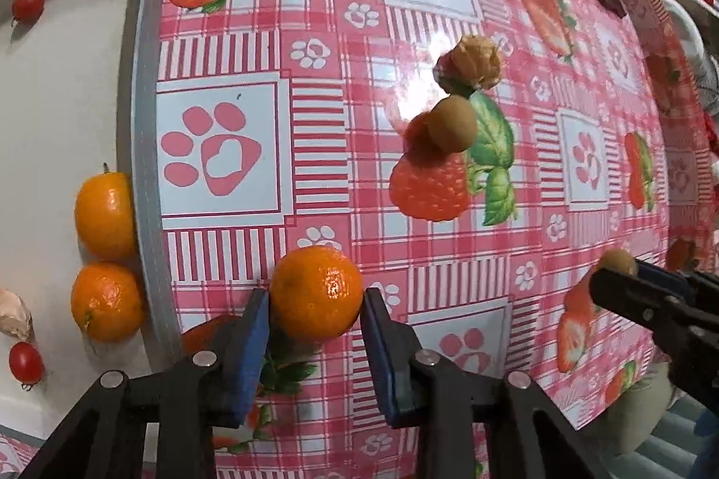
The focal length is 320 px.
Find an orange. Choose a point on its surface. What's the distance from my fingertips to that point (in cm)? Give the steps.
Where the fingertips would meet: pixel (314, 301), depth: about 13.1 cm
Orange: pixel (317, 285), depth: about 11.1 cm
Ahead = object depth - fingertip depth = 11.1 - 13.1 = -2.0 cm
Right of the fingertips: about 0.1 cm
Down from the fingertips: about -1.1 cm
Total distance = sqrt(ahead^2 + right^2 + down^2) = sqrt((-2.0)^2 + 0.1^2 + (-1.1)^2) = 2.3 cm
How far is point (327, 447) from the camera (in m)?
0.148
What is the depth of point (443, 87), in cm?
15.4
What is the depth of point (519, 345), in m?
0.164
